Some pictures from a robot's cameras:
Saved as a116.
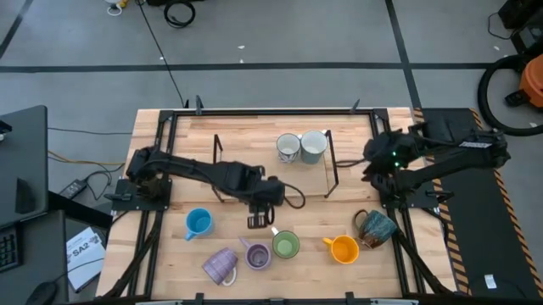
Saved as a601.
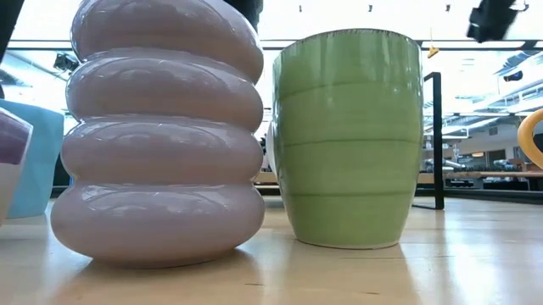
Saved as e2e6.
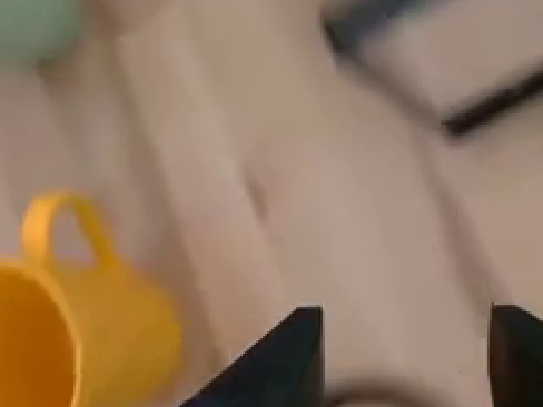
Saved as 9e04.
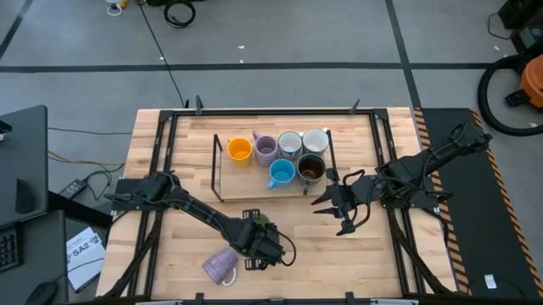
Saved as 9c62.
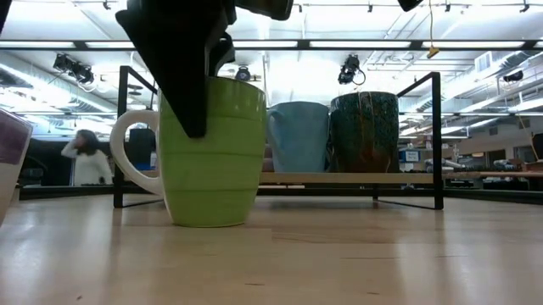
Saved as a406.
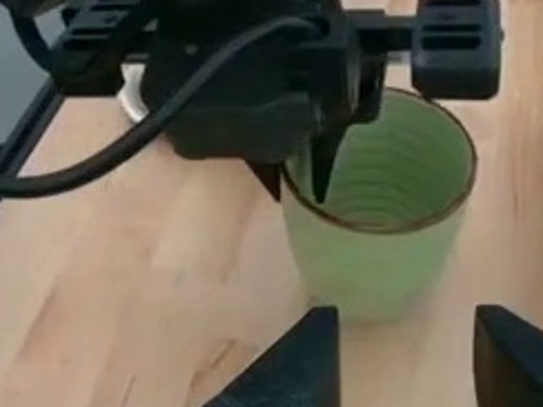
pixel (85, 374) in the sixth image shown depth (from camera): 38 cm
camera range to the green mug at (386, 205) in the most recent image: 37 cm
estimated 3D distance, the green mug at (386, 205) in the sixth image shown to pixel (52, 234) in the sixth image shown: 20 cm
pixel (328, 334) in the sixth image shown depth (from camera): 10 cm
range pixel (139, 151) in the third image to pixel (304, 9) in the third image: 11 cm
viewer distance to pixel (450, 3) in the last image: 28 cm
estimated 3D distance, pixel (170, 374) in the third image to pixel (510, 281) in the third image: 17 cm
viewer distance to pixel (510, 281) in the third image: 32 cm
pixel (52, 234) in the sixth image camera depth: 43 cm
